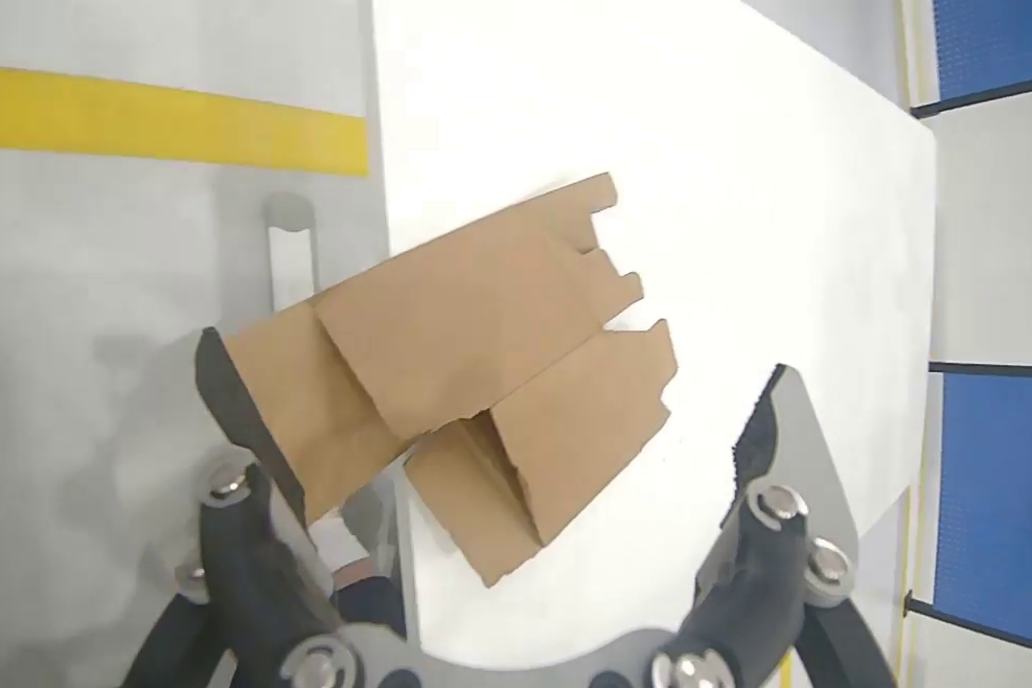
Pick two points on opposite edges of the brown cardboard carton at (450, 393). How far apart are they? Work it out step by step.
Physical span ≈ 15.1 cm
Edges: (394, 258), (520, 563)
Apparent span = √((520 - 394)² + (563 - 258)²) = 330 px
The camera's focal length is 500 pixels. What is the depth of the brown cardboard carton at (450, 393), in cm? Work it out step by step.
Distance = focal length × physical span / apparent span = 500 × 15.1 / 330 = 22.9 cm
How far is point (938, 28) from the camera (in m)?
2.605
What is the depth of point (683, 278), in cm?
34.7
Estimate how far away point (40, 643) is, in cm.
59.6
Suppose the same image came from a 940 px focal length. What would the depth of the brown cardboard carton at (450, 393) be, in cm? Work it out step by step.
Distance = focal length × physical span / apparent span = 940 × 15.1 / 330 = 43.0 cm
